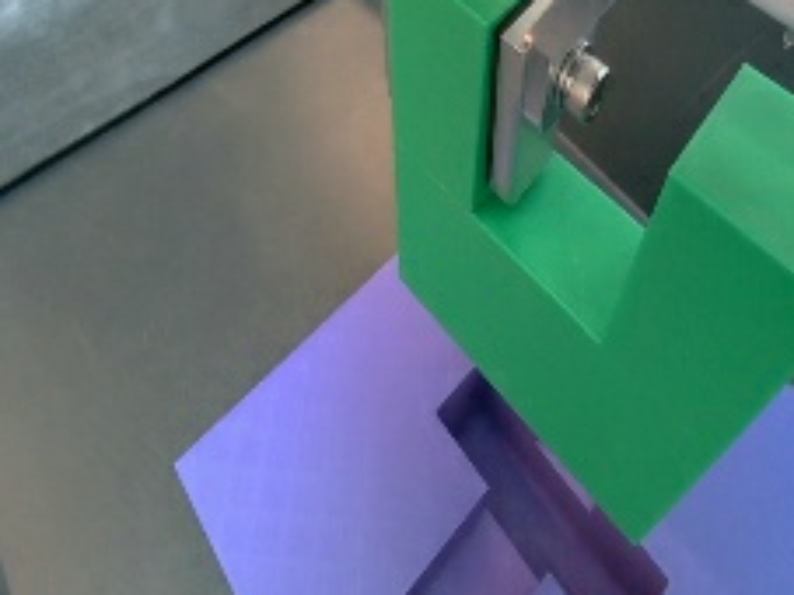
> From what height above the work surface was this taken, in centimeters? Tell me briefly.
The lens's height over the work surface is 29.0 cm.
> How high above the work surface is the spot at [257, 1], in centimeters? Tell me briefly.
The spot at [257, 1] is 1.5 cm above the work surface.
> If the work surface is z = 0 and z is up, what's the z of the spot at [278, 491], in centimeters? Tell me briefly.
Relative to the work surface, the height of the spot at [278, 491] is 5.3 cm.
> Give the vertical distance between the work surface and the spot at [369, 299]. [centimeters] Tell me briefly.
The spot at [369, 299] is 5.3 cm above the work surface.
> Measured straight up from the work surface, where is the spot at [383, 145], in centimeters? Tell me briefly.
The spot at [383, 145] is 0.0 cm above the work surface.
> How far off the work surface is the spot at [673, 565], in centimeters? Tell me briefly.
Measured up from the work surface, the spot at [673, 565] is at 5.3 cm.
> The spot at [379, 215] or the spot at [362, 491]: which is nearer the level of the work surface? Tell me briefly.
Of the spot at [379, 215] and the spot at [362, 491], the spot at [379, 215] is lower.
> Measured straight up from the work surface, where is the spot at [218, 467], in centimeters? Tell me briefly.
The spot at [218, 467] is 5.4 cm above the work surface.
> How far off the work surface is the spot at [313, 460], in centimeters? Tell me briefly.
Relative to the work surface, the height of the spot at [313, 460] is 5.3 cm.
